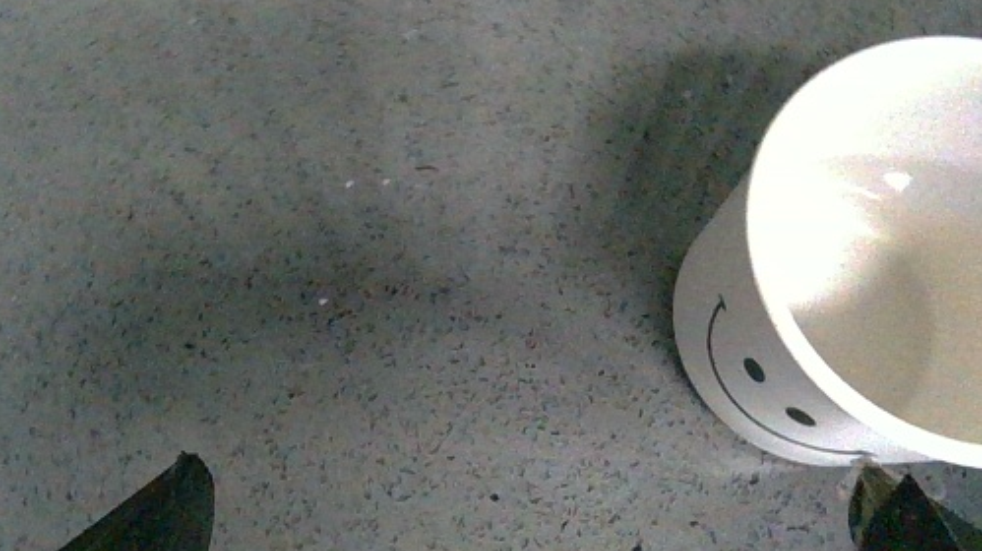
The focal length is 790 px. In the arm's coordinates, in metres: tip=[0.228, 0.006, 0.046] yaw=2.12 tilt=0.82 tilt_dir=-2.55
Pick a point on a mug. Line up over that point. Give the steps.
Mug: pixel (898, 258)
Going straight down, the gripper lands at: (492, 528)
Error right in the picture: about 0.126 m
Error up in the picture: about 0.083 m
Picture right, in the arm's axes = (cos(yaw), sin(yaw)) = (cos(2.12), sin(2.12)) = (-0.522, 0.853)
Picture up, in the arm's axes = (-sin(yaw), cos(yaw)) = (-0.853, -0.522)
Move = error right * picture right + error up * picture up = 0.126 * (-0.522, 0.853) + 0.083 * (-0.853, -0.522) = (-0.137, 0.064) m
Goal = tip + move = (0.228, 0.006) + (-0.137, 0.064) = (0.091, 0.070) m
Length of the move = sqrt((-0.137)^2 + 0.064^2) = 0.151 m
Lined up before moving (within 0.02 m)? 0.151 >= 0.02, so no
